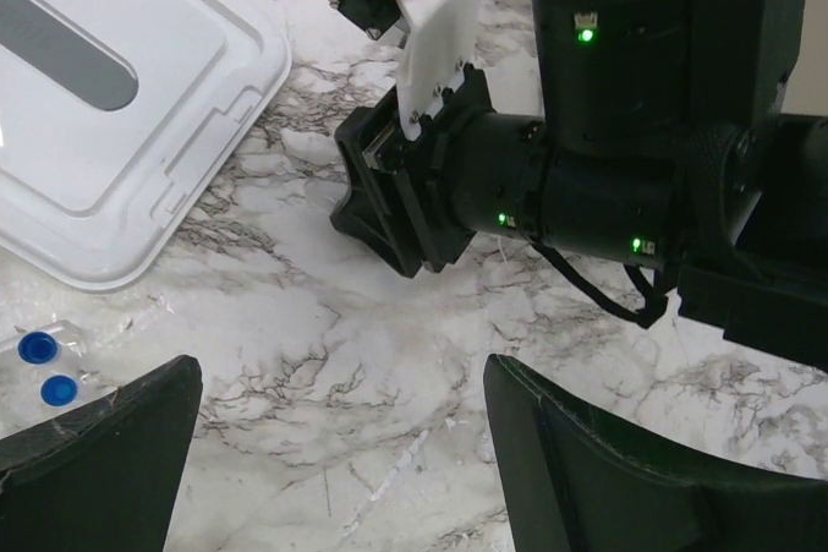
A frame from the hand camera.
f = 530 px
Is the arm lined up on the small blue cap at <39, 348>, give or take 2 inches?

no

You're trying to reach the white lid. Move left or right? Reply in plain English.

Should be left.

How far is the grey round-ended strip from my fingertips? Reply in plain English.

Estimated at 11.2 inches.

